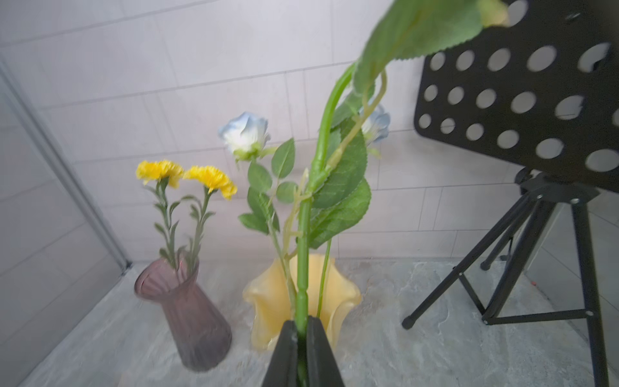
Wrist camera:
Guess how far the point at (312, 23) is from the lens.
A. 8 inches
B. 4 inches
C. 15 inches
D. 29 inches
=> C
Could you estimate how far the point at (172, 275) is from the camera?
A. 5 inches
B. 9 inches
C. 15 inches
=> C
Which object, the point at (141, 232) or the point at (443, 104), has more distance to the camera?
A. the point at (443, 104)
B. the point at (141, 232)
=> B
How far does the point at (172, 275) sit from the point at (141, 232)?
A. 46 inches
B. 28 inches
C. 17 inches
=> C
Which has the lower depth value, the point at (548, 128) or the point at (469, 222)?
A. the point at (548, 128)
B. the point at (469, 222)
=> A
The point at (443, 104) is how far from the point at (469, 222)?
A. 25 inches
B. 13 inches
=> B
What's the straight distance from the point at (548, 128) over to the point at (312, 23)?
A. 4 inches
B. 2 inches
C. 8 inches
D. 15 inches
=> D
